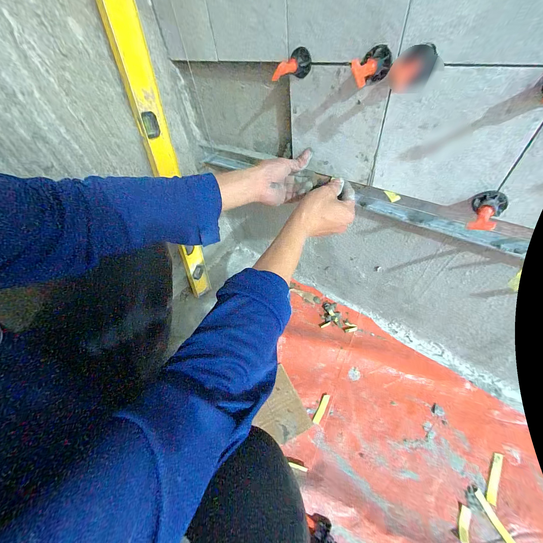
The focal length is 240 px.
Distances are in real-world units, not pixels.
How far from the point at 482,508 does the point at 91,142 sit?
3.021ft

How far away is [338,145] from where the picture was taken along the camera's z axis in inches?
14.54

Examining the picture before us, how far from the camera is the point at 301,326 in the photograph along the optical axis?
2.071 ft

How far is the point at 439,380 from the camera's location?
52.2 centimetres

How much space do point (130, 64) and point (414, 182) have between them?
504mm

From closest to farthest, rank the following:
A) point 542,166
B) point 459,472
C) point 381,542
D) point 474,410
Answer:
point 542,166
point 381,542
point 459,472
point 474,410

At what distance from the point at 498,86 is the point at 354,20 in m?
0.17

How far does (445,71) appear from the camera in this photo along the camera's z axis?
0.25 m

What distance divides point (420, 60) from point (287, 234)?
0.22 meters

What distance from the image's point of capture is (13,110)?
0.35 metres

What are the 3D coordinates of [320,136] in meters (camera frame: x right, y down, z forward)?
(0.077, -0.215, 0.379)

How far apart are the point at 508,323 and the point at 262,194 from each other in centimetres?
46.7

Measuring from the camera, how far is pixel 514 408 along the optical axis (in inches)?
18.73

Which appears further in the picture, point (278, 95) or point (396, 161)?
point (278, 95)

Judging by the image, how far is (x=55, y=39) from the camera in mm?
350

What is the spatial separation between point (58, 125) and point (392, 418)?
81.1 cm

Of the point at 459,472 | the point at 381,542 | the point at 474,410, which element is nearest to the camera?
the point at 381,542

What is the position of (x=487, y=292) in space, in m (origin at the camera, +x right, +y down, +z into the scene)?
(0.357, 0.034, 0.394)

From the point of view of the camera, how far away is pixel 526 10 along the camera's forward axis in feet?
0.65

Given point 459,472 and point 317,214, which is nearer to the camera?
point 317,214

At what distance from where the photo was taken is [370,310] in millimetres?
618

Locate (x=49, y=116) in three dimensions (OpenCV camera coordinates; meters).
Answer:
(-0.350, -0.245, 0.377)
